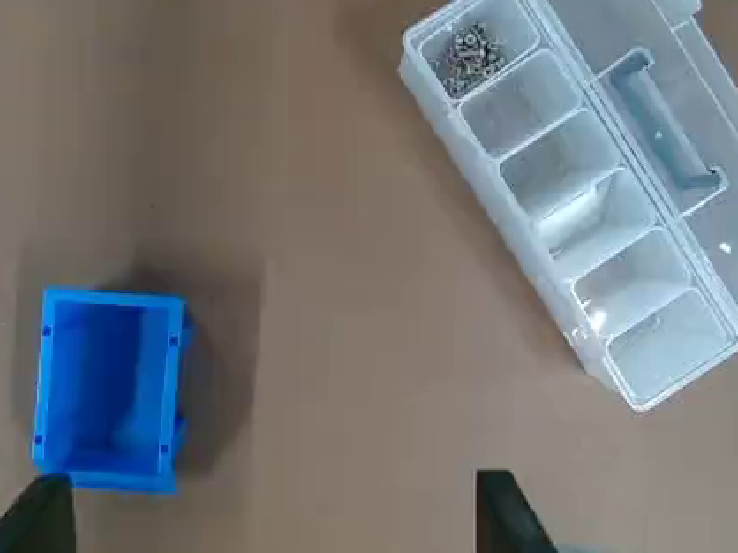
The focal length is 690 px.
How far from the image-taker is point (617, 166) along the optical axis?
551 mm

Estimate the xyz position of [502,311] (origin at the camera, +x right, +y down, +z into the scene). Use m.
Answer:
(0.121, 0.031, 0.643)

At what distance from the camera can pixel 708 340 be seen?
0.574m

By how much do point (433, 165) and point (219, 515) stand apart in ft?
1.237

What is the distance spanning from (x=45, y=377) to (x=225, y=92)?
290mm

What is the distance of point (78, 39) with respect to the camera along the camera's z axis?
0.594 meters

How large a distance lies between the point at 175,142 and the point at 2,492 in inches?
14.16

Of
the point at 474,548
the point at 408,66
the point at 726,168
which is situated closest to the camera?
the point at 408,66

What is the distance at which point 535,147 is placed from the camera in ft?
2.034

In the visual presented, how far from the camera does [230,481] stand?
63.2 cm

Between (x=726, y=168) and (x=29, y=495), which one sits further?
(x=726, y=168)

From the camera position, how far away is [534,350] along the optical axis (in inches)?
25.51

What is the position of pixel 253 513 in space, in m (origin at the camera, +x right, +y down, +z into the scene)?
(-0.107, 0.217, 0.636)

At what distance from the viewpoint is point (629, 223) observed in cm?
57.8

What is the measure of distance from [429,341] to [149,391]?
0.260 m

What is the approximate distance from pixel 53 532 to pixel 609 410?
605 millimetres

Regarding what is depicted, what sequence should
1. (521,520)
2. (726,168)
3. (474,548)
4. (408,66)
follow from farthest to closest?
1. (474,548)
2. (726,168)
3. (408,66)
4. (521,520)

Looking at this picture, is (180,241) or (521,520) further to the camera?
(180,241)

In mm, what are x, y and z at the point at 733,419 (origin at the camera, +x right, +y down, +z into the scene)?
(338, 132, 668)

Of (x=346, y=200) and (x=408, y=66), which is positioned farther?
(x=346, y=200)

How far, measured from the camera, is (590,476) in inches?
26.00

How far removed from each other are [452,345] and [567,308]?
0.363 feet

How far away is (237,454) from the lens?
0.631 meters
